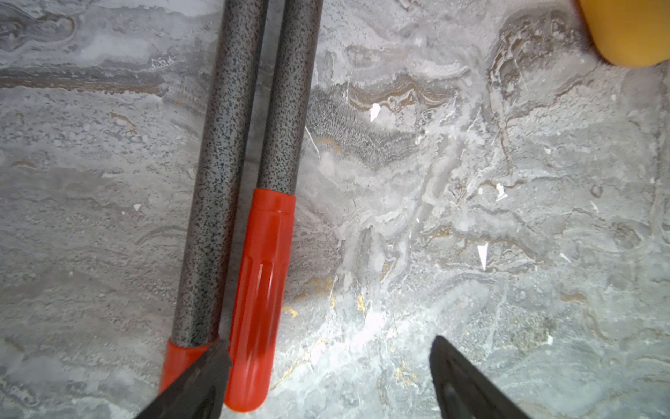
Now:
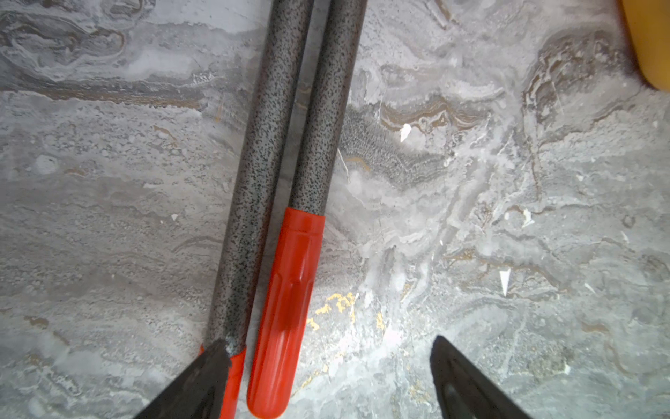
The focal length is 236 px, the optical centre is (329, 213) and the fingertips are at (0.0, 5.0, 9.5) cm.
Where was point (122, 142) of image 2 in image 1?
[76, 131]
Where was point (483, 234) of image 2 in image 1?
[458, 210]
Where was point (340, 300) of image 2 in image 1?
[319, 284]
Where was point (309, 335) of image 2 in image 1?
[288, 323]
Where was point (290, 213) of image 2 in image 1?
[257, 193]
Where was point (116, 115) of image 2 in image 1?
[69, 102]
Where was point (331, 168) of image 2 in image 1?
[298, 146]
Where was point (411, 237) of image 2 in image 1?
[387, 216]
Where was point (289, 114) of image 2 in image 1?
[251, 93]
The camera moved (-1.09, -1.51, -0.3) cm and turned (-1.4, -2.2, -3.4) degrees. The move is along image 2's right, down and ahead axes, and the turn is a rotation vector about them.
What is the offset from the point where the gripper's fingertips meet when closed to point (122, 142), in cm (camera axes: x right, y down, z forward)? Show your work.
Match in image 1: (76, 131)
Lens distortion: small
Corrected for the turn = (76, 131) rotated by (1.4, 2.2, 3.4) degrees = (98, 114)
Shift in y = 114 − 142 = -28 px
Pixels from centre = 114 − 213 = -99 px
Depth = (focal length × move down − pixels from centre × move ahead) ÷ shift = (236 × (-1.51) − (-99) × (-0.3)) ÷ (-28) = (-356.36 − 29.7) ÷ (-28) = -386.06 ÷ (-28) = 13.8 cm
Right of the camera ≈ -12.2 cm
Down from the camera ≈ -3.9 cm
Offset = (right, down, depth) − fingertips = (-12.2, -3.9, 13.8) − (0.0, 5.0, 9.5) = (-12.2, -8.9, 4.3) cm
Between the fingers? no
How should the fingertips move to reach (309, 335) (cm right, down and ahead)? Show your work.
Match in image 1: (288, 323)
Lens distortion: small
Corrected for the turn = (288, 323) rotated by (1.4, 2.2, 3.4) degrees = (292, 313)
Shift in y = 313 − 335 = -22 px
Pixels from centre = 313 − 213 = 100 px
Depth = (focal length × move down − pixels from centre × move ahead) ÷ shift = (236 × (-1.51) − 100 × (-0.3)) ÷ (-22) = (-356.36 − (-30)) ÷ (-22) = -326.36 ÷ (-22) = 14.8 cm
Right of the camera ≈ -1.3 cm
Down from the camera ≈ 7.2 cm
Offset = (right, down, depth) − fingertips = (-1.3, 7.2, 14.8) − (0.0, 5.0, 9.5) = (-1.3, 2.2, 5.3) cm
Between the fingers? no
